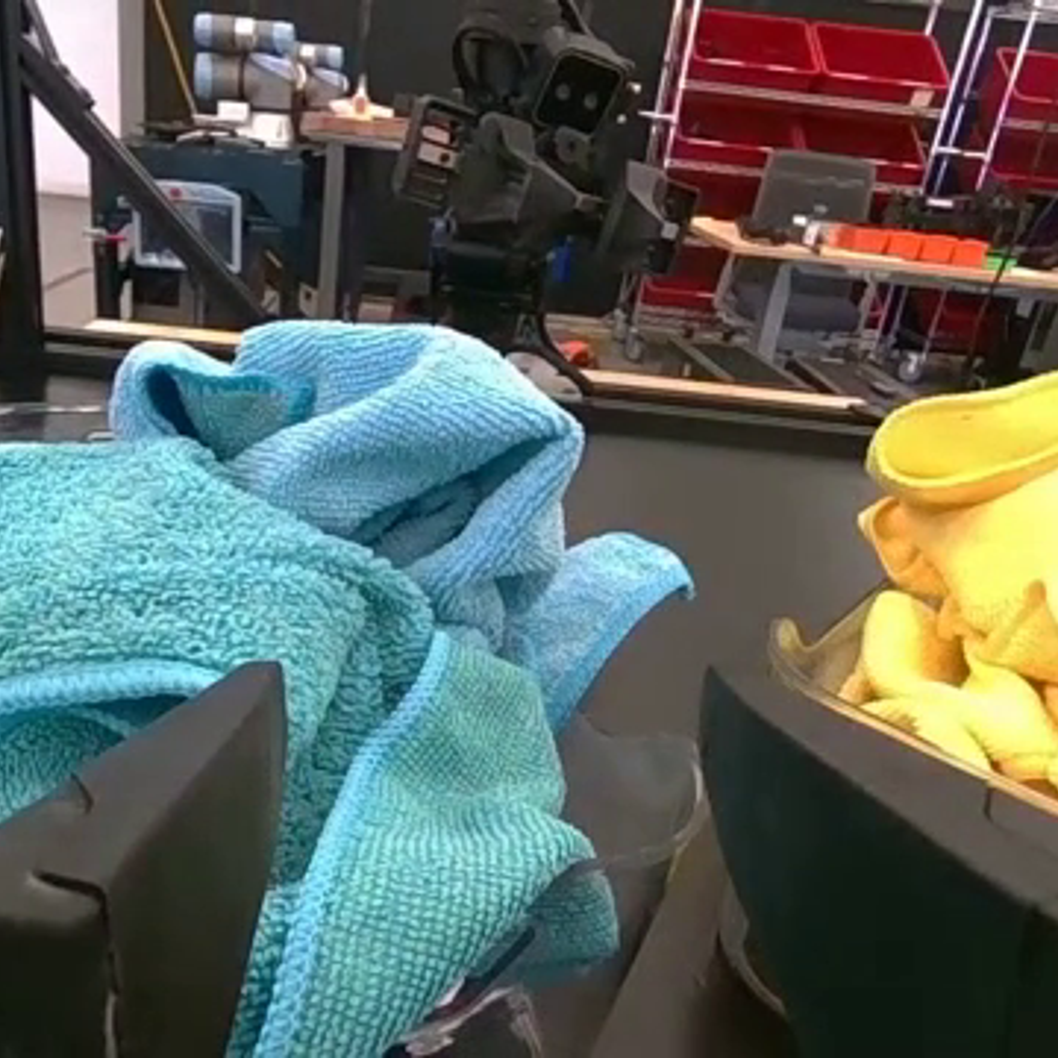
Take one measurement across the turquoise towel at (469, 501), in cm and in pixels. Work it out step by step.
Real size: about 12.7 cm
Endpoints: (241, 350), (643, 617)
Size in pixels = sqrt((643 - 241)^2 + (617 - 350)^2) = 483 px
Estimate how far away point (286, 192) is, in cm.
264.0
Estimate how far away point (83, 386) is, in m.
0.71
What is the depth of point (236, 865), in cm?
8.5
